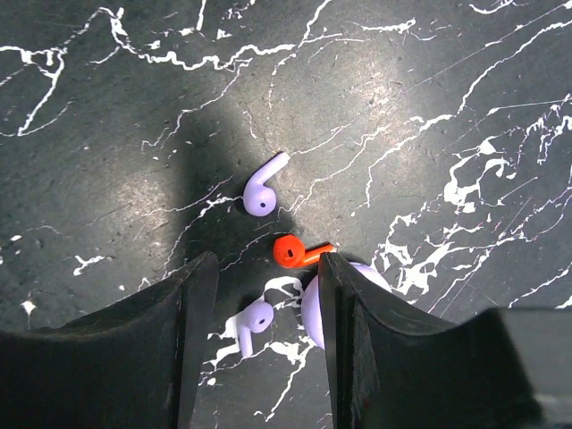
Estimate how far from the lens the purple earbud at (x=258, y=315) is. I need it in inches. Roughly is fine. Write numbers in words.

Seven inches

